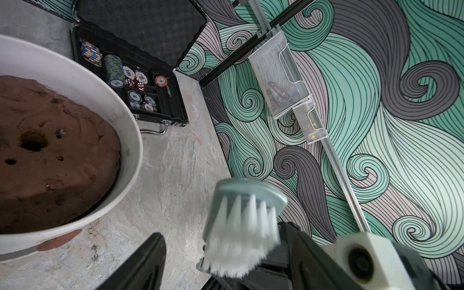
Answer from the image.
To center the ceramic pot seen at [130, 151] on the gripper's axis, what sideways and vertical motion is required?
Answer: 156 millimetres to the left, 34 millimetres down
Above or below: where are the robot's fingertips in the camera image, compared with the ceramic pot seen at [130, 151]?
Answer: below
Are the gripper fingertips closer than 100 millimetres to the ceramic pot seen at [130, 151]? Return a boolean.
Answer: false
